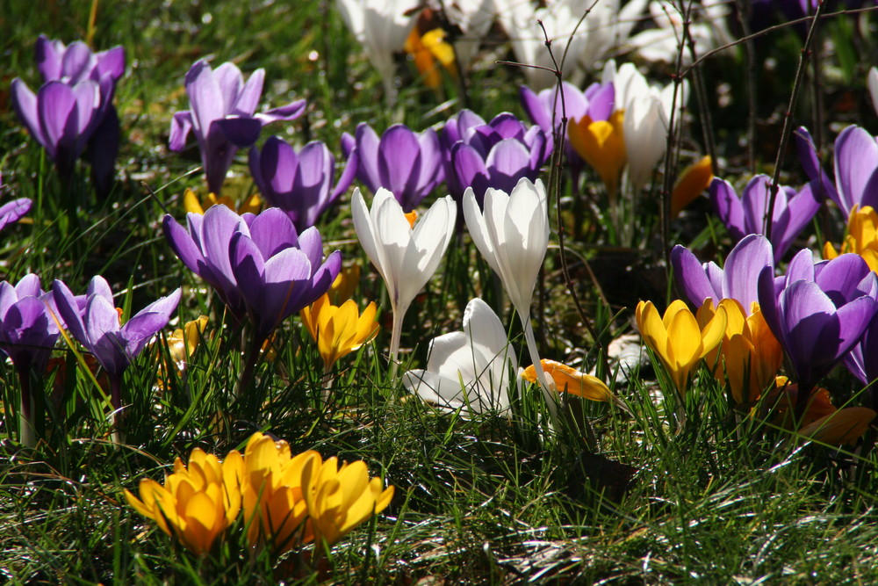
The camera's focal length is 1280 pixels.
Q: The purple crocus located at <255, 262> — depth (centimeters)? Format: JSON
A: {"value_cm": 53.2}
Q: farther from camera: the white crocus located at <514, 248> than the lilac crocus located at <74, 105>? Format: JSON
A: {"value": false}
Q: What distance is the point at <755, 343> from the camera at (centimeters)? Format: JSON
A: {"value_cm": 54.7}
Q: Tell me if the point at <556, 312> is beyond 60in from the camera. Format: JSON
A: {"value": false}
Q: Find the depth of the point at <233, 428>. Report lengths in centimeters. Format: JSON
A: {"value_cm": 56.4}
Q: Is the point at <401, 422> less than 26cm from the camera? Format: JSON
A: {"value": false}
